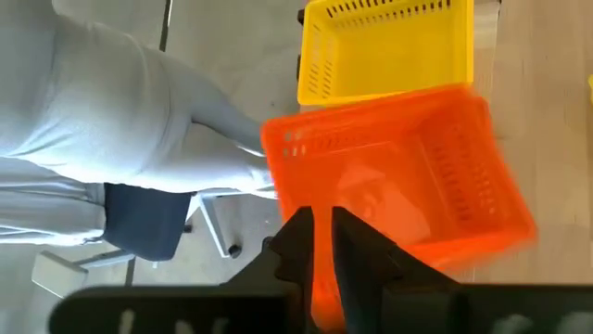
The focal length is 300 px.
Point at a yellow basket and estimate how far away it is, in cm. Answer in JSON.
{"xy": [387, 46], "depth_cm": 31.9}
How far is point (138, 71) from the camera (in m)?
0.528
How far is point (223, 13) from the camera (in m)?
1.773
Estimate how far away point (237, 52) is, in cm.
166.2
